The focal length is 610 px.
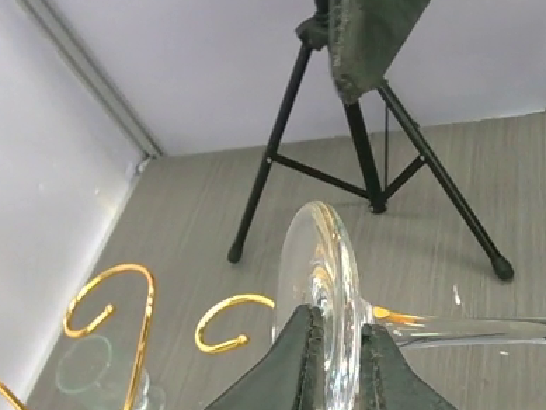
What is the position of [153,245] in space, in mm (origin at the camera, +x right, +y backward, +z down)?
(-171, -925, 61)

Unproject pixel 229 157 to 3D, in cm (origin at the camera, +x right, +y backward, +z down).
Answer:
(-6.4, -99.1, -7.2)

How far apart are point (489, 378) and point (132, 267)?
0.51m

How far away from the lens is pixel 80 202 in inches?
38.45

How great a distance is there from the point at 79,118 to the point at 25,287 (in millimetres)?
273

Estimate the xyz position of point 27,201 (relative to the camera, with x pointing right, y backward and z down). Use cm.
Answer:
(-33.3, -89.3, -0.2)

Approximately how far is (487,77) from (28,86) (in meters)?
0.64

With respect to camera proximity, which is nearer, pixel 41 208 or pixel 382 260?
pixel 382 260

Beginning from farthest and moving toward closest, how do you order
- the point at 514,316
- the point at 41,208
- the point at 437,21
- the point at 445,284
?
the point at 41,208, the point at 437,21, the point at 445,284, the point at 514,316

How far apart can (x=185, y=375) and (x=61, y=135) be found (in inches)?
16.87

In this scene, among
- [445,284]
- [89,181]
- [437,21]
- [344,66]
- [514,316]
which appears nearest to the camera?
[344,66]

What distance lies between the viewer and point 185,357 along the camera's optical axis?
752 millimetres

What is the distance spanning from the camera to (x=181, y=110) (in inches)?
40.33

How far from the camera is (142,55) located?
0.96m

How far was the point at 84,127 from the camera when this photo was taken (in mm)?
997

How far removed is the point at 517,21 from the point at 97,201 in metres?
0.67

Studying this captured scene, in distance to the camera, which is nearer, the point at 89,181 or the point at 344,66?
the point at 344,66

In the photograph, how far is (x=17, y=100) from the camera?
89.8 cm

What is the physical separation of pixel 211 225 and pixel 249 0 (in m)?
0.31

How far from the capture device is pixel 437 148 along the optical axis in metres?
0.81

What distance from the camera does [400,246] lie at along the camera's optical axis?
0.72m

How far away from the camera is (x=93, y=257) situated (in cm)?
96.6
